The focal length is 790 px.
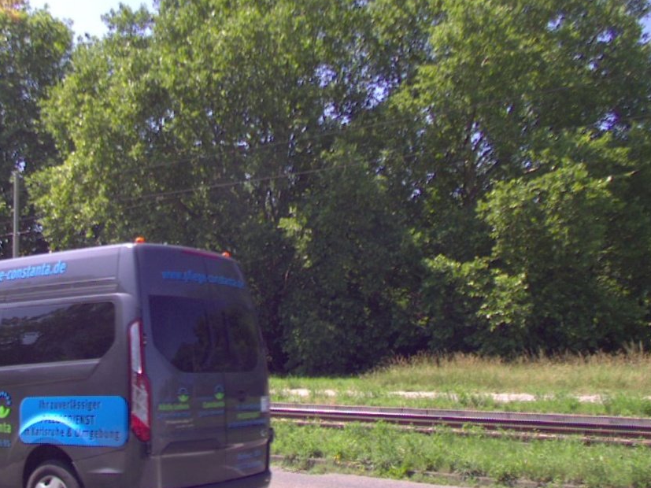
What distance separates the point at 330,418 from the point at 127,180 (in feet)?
96.0

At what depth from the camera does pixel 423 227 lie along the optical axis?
121 ft

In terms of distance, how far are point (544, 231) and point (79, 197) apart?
66.8 feet

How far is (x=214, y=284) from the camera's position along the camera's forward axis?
5.25m

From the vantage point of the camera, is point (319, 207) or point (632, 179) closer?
point (319, 207)

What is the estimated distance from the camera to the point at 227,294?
5170 mm

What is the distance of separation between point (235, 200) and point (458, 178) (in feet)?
49.9

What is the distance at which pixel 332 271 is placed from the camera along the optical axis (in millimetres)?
5957

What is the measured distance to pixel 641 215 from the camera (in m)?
37.1

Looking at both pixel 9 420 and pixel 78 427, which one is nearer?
pixel 78 427

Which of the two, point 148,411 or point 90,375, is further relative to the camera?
point 90,375

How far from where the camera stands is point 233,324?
5.06 m

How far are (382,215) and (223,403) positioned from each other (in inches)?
1278

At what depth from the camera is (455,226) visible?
120 feet

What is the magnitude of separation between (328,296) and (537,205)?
96.1 ft

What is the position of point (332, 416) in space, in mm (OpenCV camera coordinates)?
(45, 1165, 5474)

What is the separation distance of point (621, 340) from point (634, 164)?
727 centimetres

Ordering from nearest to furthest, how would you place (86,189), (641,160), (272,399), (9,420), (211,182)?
1. (272,399)
2. (9,420)
3. (86,189)
4. (641,160)
5. (211,182)

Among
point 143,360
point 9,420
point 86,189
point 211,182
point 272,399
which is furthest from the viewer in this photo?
point 211,182

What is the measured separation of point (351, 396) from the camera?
5.67 meters

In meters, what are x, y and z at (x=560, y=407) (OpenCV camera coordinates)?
(5.00, 3.50, 18.06)

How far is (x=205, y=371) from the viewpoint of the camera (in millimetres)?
5108

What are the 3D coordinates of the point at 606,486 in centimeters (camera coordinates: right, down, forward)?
(307, 265, 924)
